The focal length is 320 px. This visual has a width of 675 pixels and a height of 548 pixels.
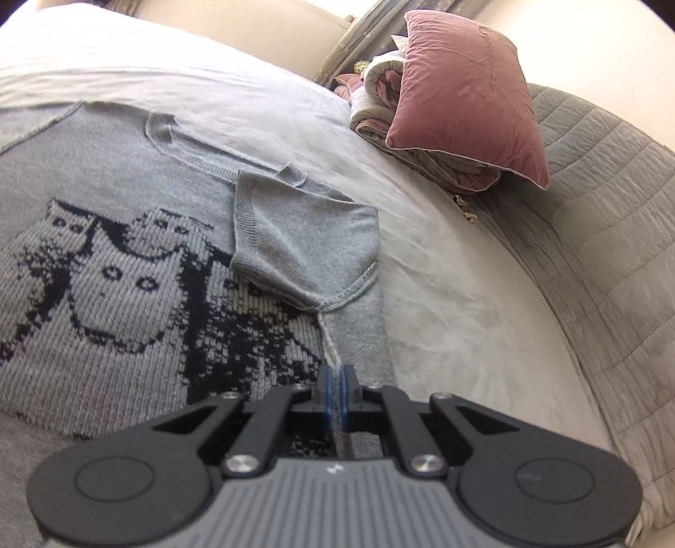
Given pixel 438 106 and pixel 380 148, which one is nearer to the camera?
pixel 438 106

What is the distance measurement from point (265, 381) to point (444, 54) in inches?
32.84

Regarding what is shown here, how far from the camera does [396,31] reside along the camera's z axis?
1572 millimetres

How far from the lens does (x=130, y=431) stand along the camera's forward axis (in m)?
0.060

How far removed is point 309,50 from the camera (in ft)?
5.599

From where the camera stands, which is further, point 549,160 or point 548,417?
point 549,160

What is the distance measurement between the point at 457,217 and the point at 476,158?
0.152 m

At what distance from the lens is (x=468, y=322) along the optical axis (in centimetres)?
36.2

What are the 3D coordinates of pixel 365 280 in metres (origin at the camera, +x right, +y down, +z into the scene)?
(0.025, -0.014, 0.258)

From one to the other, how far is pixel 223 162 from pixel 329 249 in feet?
0.479

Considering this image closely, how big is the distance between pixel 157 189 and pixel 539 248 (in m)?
0.844

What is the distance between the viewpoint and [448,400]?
0.092 metres

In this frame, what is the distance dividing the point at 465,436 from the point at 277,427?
1.86 inches

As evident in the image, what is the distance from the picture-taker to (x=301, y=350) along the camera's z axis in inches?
7.16

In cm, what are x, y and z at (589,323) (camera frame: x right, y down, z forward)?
(56.1, 5.8, 52.8)

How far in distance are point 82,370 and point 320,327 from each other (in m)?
0.145

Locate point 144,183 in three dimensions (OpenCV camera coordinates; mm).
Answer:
(-147, -88, 199)

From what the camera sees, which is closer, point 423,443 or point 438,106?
point 423,443

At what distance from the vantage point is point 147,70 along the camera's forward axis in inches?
14.43

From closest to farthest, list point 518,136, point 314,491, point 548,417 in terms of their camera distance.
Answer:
point 314,491 < point 548,417 < point 518,136

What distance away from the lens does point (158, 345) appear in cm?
13.1

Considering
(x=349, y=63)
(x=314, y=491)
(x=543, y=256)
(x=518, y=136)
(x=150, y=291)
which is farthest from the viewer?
(x=349, y=63)

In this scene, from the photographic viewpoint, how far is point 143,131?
0.244 meters
